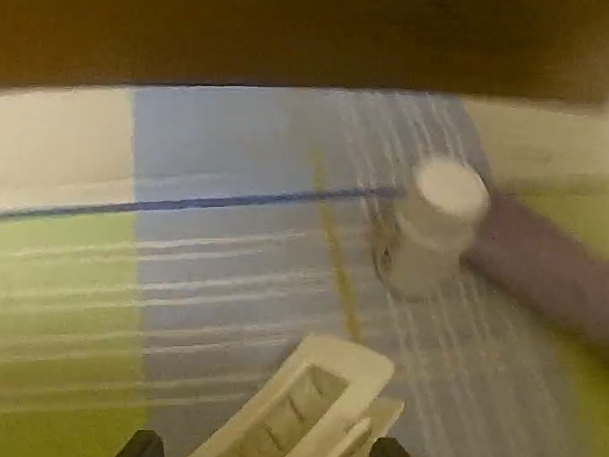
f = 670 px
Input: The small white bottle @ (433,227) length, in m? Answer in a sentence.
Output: Judging from the image, the small white bottle @ (433,227) is about 0.050 m long.
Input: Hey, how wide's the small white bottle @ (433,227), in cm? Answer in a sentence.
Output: In reality, the small white bottle @ (433,227) is 2.8 cm wide.
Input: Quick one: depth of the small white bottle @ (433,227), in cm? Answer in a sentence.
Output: The z-distance from the camera to the small white bottle @ (433,227) is 20.8 cm.
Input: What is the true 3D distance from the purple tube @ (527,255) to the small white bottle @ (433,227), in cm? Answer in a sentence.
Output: The estimated distance from the small white bottle @ (433,227) to the purple tube @ (527,255) is 5.6 cm.
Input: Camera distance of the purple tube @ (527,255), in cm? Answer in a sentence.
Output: From where the picture was taken, the purple tube @ (527,255) is about 23.9 cm away.
